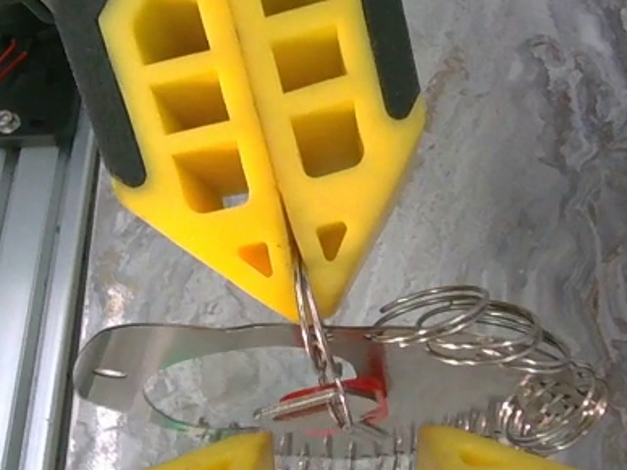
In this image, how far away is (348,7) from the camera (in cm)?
9.3

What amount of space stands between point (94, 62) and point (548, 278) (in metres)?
0.282

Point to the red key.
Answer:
(367, 391)

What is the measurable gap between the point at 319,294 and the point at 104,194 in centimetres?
27.8

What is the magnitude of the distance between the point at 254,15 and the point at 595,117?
334 millimetres

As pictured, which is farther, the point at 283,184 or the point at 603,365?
the point at 603,365

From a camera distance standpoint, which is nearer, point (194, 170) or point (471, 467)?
point (471, 467)

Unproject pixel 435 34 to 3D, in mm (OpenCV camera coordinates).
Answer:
(80, -131, 405)

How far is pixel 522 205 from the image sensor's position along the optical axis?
1.133 ft

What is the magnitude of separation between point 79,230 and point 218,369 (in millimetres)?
112

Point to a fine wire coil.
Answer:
(338, 461)

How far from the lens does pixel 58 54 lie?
15.36 inches

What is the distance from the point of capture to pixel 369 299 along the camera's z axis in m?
0.322

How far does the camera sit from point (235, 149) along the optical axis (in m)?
0.099

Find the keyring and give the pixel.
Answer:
(311, 318)

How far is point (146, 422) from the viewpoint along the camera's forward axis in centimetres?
29.5

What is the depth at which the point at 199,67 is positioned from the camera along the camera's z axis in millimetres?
94

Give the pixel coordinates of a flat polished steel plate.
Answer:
[144, 354]

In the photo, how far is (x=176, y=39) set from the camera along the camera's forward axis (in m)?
0.101

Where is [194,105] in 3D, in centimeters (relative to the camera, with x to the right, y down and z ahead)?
(-1.9, -2.1, 10.0)

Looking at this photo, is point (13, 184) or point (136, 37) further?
point (13, 184)
